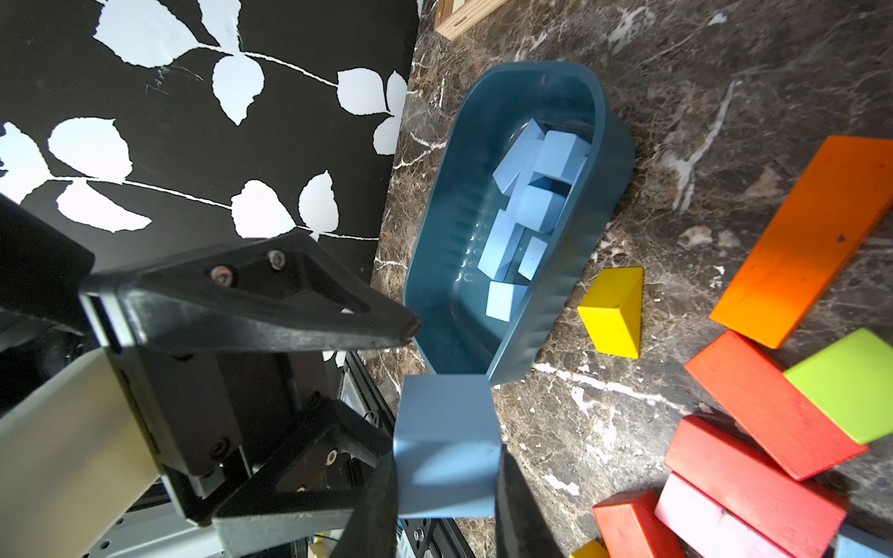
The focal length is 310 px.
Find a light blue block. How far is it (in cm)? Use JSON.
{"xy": [503, 297], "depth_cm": 27.2}
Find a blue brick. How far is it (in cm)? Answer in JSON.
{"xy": [503, 239], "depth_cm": 29.8}
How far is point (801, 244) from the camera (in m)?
0.144
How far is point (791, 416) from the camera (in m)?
0.142
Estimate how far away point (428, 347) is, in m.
0.320
